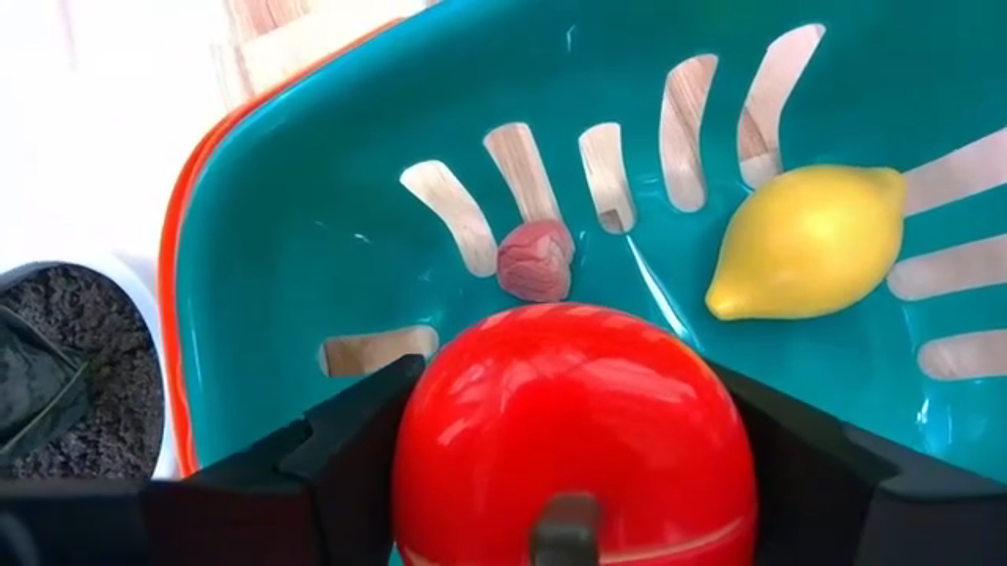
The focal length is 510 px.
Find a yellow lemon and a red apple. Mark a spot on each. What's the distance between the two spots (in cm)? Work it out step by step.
Yellow lemon: at (806, 241), depth: about 13.8 cm
Red apple: at (570, 437), depth: about 6.6 cm
Offset in the image plane: about 8.0 cm
Depth offset = 13.8 - 6.6 = 7.2 cm
Straight-line distance = sqrt(offset in the image plane^2 + depth offset^2) = sqrt(8.0^2 + 7.2^2) = 10.8 cm
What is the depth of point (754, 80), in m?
0.144
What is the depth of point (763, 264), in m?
0.145
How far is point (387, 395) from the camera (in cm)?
8.4
